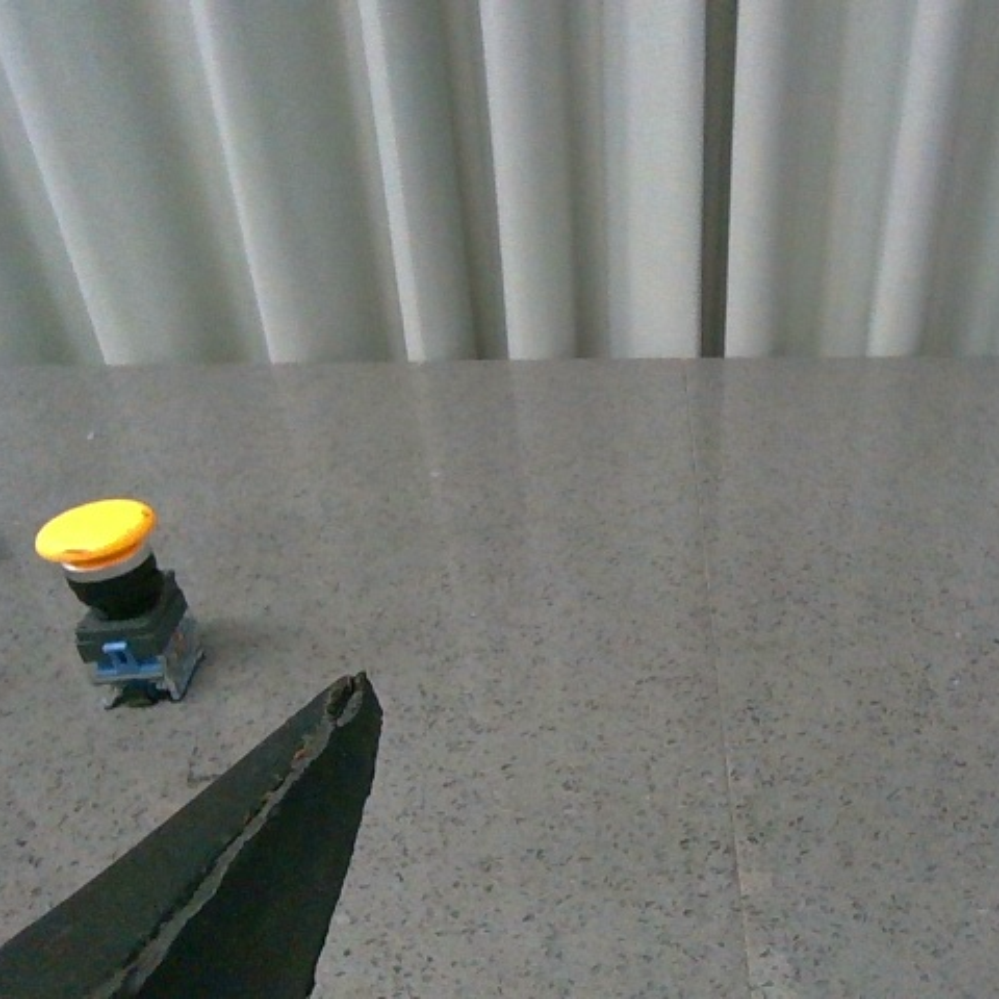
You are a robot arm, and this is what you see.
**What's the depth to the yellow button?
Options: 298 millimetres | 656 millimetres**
298 millimetres

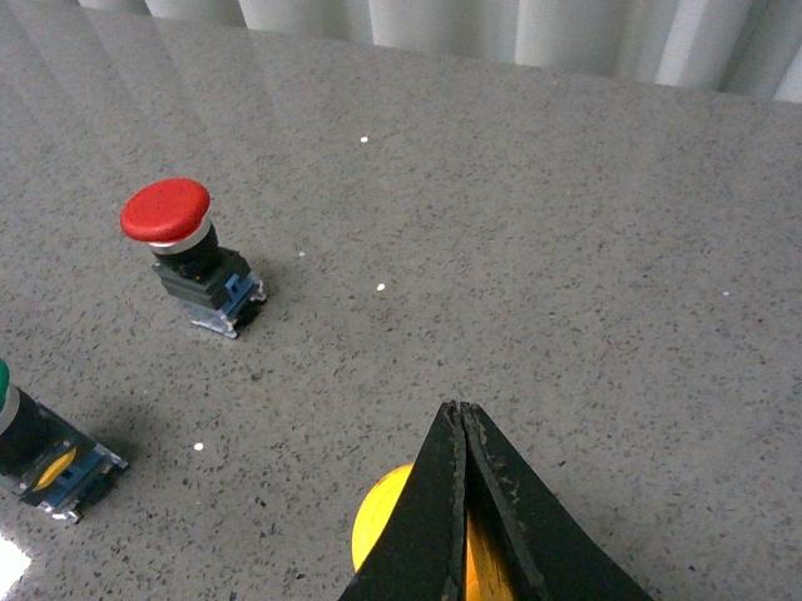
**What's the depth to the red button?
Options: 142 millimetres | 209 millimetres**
209 millimetres

